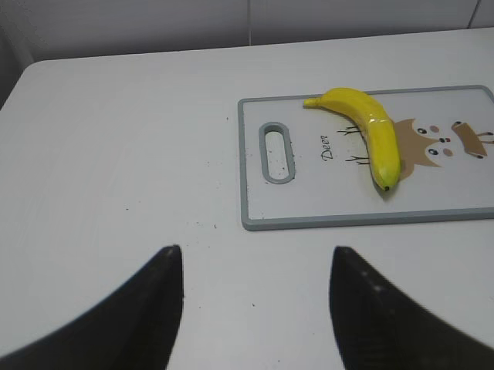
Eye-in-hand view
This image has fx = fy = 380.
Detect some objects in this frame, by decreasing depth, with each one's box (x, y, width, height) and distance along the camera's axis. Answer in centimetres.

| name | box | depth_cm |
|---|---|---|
| yellow banana | [303, 88, 98, 103] | 45.8 |
| gray cutting board | [239, 86, 255, 144] | 45.8 |

